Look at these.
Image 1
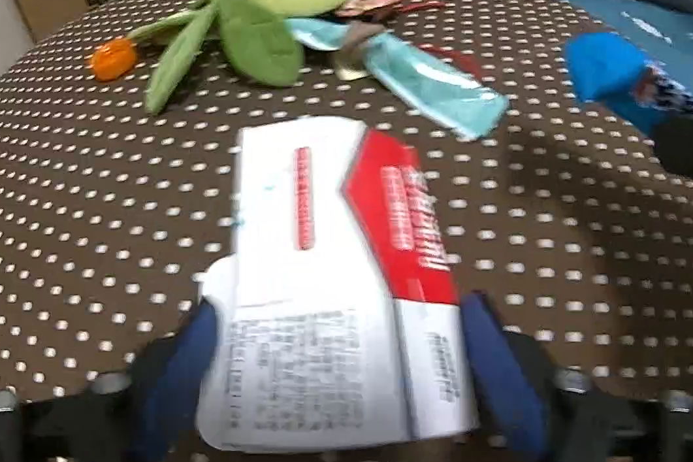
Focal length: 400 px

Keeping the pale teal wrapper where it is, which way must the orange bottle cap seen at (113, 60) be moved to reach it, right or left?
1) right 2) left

1

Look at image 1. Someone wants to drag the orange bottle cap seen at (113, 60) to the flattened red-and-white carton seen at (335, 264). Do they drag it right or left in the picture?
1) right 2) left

1

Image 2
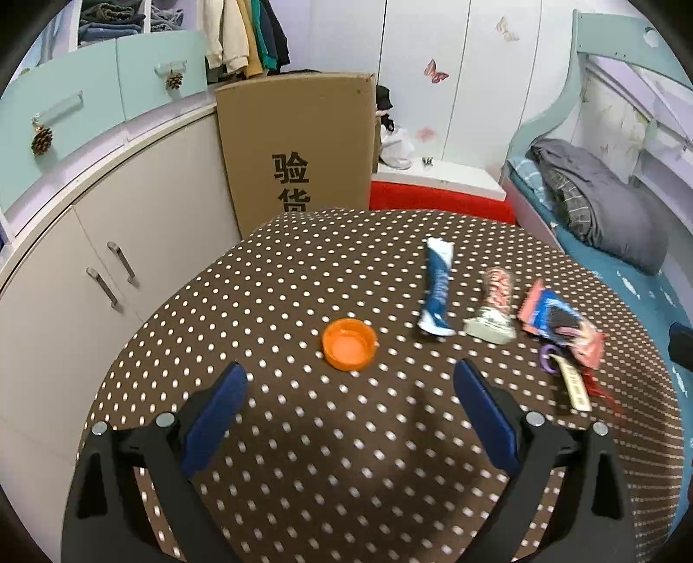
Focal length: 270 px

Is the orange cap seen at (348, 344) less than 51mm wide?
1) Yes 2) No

1

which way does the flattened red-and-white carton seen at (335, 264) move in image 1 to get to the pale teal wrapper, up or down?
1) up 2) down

1

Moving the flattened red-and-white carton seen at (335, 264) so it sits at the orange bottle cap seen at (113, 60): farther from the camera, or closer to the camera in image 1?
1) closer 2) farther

2

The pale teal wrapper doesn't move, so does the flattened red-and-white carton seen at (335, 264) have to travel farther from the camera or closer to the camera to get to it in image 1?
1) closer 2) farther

2

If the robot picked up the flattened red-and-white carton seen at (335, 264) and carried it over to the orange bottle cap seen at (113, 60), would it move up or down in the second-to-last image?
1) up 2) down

1

